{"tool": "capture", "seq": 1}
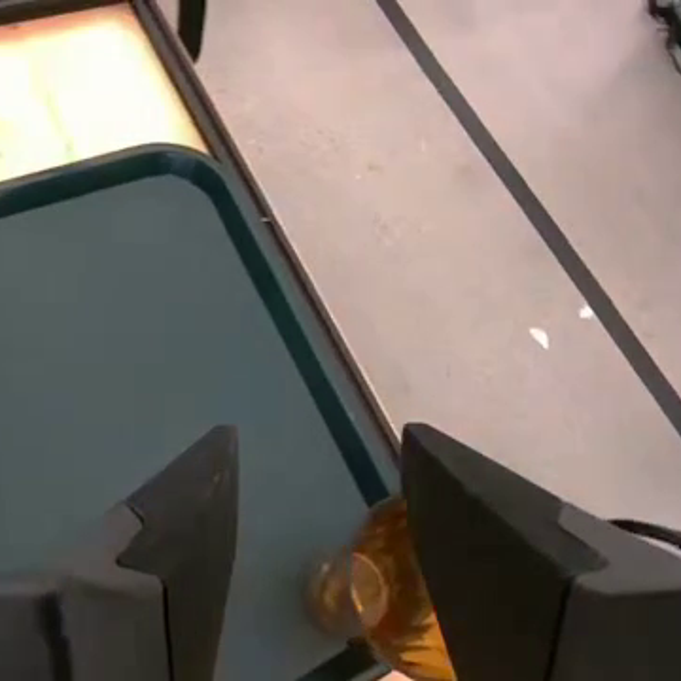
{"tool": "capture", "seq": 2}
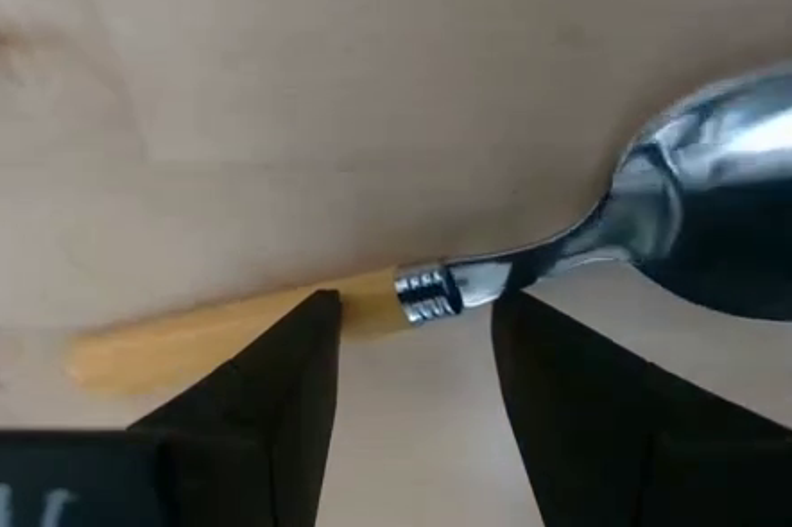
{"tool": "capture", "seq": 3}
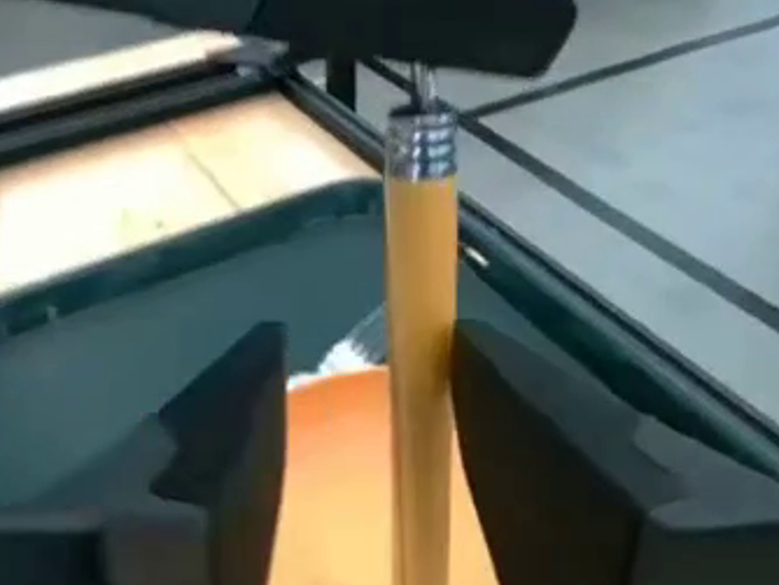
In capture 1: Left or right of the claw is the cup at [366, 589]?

right

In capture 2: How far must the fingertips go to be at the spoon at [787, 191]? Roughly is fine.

6 centimeters

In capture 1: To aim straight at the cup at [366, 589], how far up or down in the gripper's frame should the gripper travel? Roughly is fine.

18 centimeters down

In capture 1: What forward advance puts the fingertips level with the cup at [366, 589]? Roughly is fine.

16 centimeters

